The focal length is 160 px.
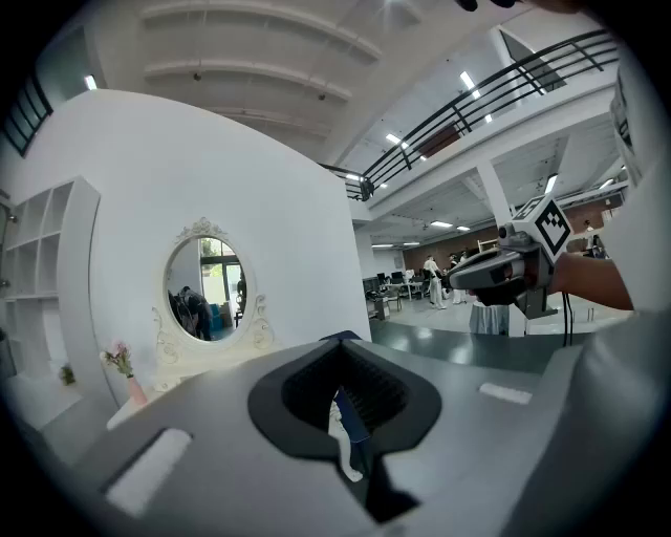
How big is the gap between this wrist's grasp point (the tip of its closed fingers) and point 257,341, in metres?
0.83

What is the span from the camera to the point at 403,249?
5.85 metres

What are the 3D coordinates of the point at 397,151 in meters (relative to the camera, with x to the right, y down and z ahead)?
(1.345, -2.591, 2.947)

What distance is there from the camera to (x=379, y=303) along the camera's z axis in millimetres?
4374

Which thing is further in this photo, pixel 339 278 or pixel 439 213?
pixel 439 213

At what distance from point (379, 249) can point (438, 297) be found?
8.352ft

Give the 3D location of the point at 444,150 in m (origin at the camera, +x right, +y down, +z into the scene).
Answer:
(1.661, -1.829, 1.859)

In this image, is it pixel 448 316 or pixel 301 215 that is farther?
pixel 448 316

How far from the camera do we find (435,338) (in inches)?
86.63

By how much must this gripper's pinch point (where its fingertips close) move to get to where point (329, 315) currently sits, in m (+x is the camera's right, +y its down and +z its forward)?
(-0.060, 0.265, 0.913)

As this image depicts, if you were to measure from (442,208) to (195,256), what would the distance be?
4.96 meters

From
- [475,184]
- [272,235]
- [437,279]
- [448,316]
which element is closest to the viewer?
[272,235]

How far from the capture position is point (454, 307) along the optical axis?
378.6cm

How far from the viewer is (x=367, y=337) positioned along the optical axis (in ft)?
3.77

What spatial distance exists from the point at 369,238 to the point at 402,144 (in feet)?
9.01

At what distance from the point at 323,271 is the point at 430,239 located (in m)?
6.08

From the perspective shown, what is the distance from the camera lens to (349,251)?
3.880 ft

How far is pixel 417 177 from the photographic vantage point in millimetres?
2379

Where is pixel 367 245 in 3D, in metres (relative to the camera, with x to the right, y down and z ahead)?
(0.912, -0.656, 4.754)

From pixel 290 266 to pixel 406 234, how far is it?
17.231 feet

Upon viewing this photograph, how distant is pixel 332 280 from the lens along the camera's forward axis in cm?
107.2

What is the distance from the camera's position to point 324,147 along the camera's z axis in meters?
4.43

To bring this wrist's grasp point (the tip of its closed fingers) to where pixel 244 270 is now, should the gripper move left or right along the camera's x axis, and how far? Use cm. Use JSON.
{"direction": "left", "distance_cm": 49.8}

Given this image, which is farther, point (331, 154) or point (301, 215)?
point (331, 154)

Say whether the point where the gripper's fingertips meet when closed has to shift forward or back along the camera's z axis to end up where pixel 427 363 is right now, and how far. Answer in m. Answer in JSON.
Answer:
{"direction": "back", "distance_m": 0.046}

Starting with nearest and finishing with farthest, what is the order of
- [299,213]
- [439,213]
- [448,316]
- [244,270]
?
[244,270] → [299,213] → [448,316] → [439,213]

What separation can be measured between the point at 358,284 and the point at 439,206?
12.726ft
